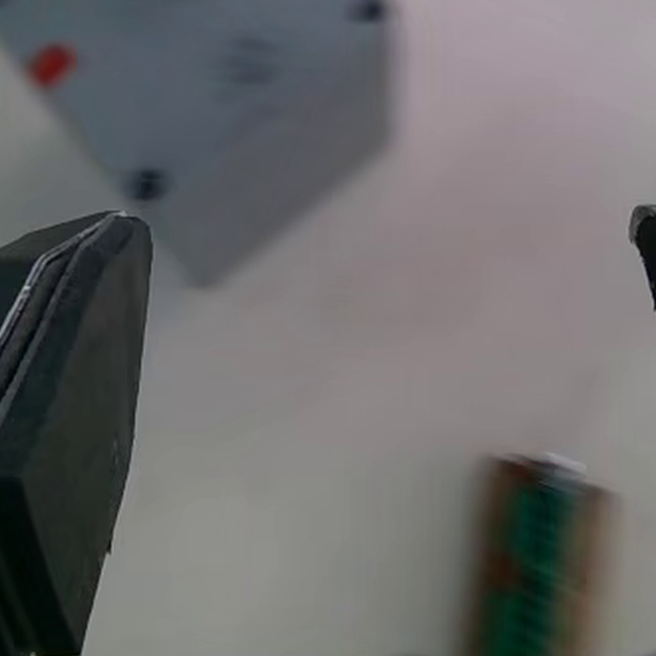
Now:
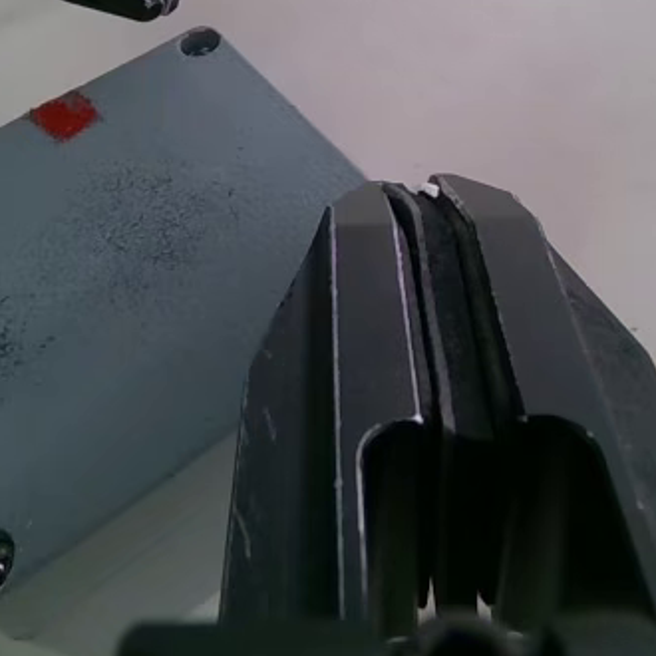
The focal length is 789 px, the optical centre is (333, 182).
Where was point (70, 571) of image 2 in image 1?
[184, 232]
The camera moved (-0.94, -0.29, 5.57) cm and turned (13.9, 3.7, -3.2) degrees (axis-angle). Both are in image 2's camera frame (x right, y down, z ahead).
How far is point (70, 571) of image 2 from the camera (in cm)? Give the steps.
Same point in image 1: (184, 232)
Lens distortion: small
With the camera's turn undone = (184, 232) rotated by (-13.9, -3.7, 3.2) degrees = (114, 423)
Parallax in y = 423 - 571 = -148 px
Pixels from centre = 423 - 182 = 241 px
Depth = (focal length * move down - pixels from centre * move ahead) / parallax = (789 * (-0.29) - 241 * 5.57) / (-148) = (-228.81 - 1342.37) / (-148) = -1571.18 / (-148) = 10.6 cm
